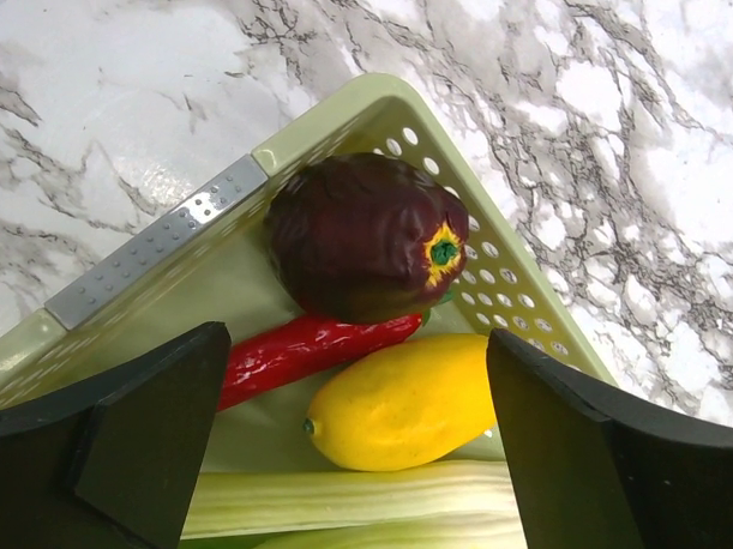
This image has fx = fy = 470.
- Tell me if point (284,264) is beyond 0.1 meters from the camera. Return a boolean.
- True
- please estimate depth for point (604,16)
- 0.313 meters
- I'd like the distance from the camera to point (254,264).
- 0.239 meters
- How far does the camera sit from point (323,426)?
- 0.199 meters
- how far is point (478,306) from point (460,17) in real life
- 0.172 meters
- what depth is point (460,17) at
- 0.279 meters
- distance camera point (26,306)
- 0.210 meters
- Now find how far point (254,264) is from point (604,16).
- 0.284 meters
